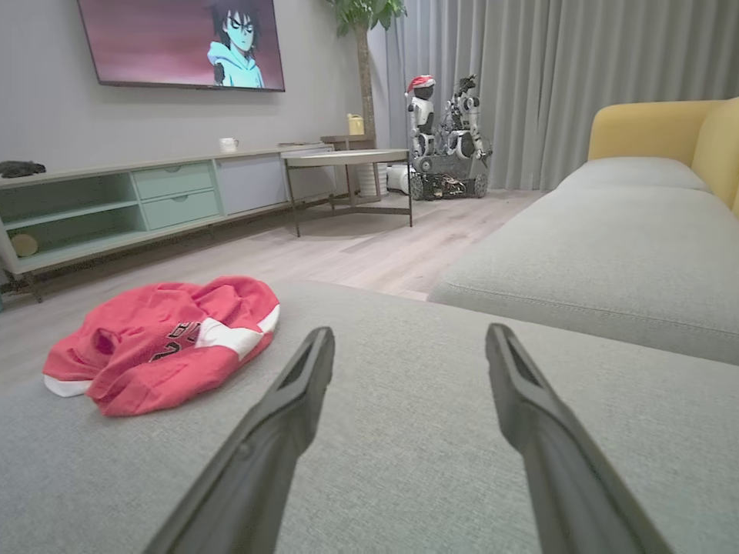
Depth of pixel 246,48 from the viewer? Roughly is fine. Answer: 2.51 meters
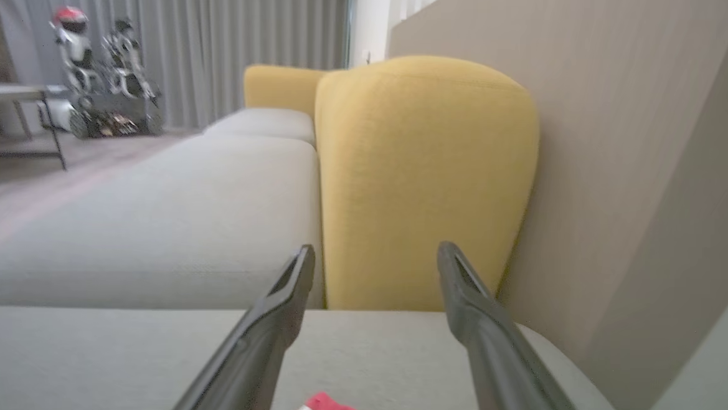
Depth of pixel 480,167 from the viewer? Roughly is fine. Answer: 0.43 meters
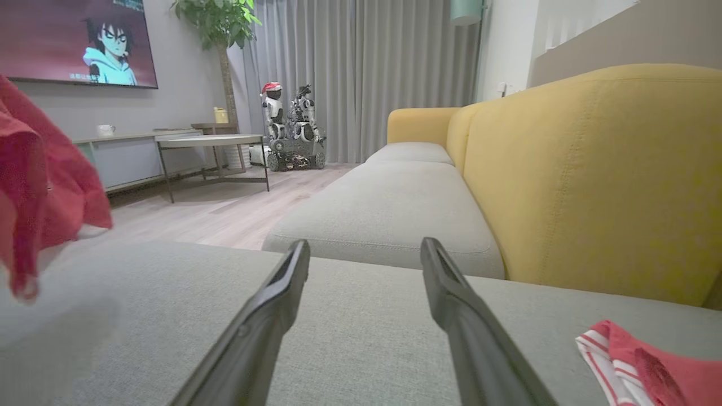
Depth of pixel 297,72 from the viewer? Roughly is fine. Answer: 3.59 meters
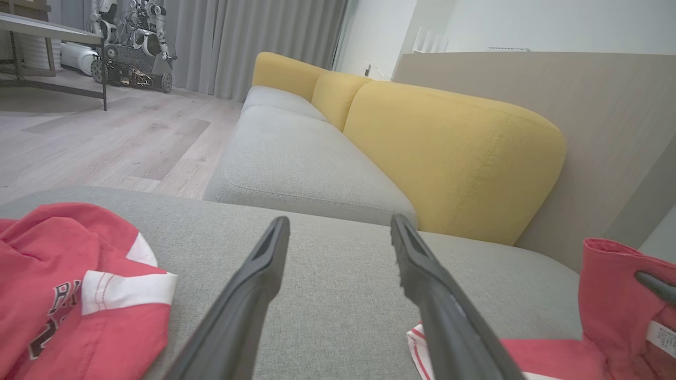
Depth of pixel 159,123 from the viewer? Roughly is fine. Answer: 1.75 meters
